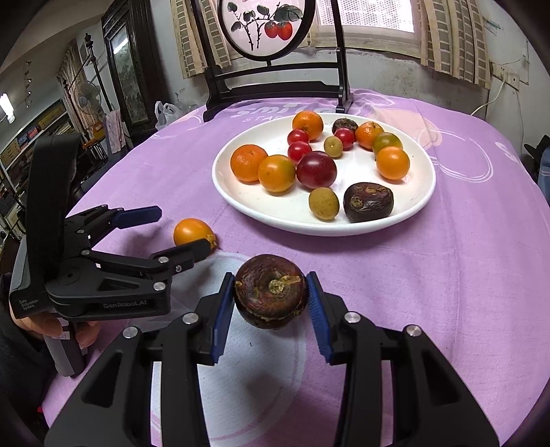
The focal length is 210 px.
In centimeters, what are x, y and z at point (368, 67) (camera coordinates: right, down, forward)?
(43.9, -72.1, 69.1)

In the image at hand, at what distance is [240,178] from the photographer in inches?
8.90

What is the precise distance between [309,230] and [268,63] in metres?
0.440

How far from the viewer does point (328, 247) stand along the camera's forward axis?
0.170m

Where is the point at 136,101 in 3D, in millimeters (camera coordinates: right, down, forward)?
(-1048, -950, 1170)

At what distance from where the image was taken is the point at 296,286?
104 mm

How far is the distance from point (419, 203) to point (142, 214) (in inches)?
10.05

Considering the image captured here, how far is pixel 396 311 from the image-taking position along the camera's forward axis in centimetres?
12.1

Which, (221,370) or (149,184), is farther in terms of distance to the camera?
(149,184)

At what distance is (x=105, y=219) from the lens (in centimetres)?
14.5

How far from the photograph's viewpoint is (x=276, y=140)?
0.296 meters

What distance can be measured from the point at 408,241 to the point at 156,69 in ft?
5.594

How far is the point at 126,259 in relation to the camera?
0.348 ft

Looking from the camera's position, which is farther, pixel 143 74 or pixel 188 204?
pixel 143 74

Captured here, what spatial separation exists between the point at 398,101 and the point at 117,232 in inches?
23.33

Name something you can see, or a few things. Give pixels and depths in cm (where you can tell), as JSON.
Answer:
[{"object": "dark wooden stand", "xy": [275, 89], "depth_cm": 42.4}, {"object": "loose orange fruit", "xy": [193, 232], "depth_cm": 17.2}, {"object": "white oval plate", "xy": [223, 179]}, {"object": "dark brown fruit", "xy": [270, 296], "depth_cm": 10.1}]

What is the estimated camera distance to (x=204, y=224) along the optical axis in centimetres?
18.2

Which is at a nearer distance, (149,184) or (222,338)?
(222,338)
